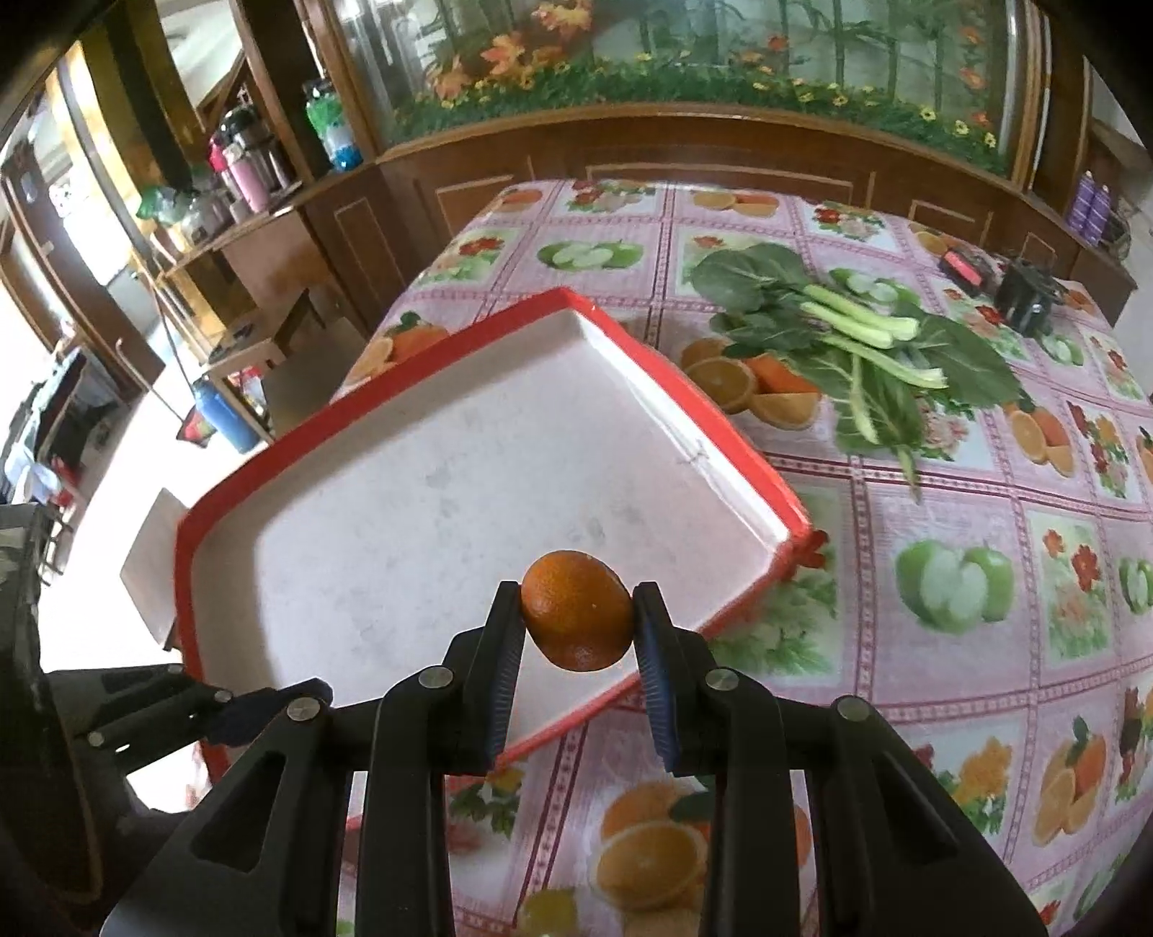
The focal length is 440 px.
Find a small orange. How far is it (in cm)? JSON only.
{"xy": [577, 610], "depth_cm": 10.4}
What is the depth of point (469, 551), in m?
0.20
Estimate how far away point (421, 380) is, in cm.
24.5
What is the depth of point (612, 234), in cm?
33.7
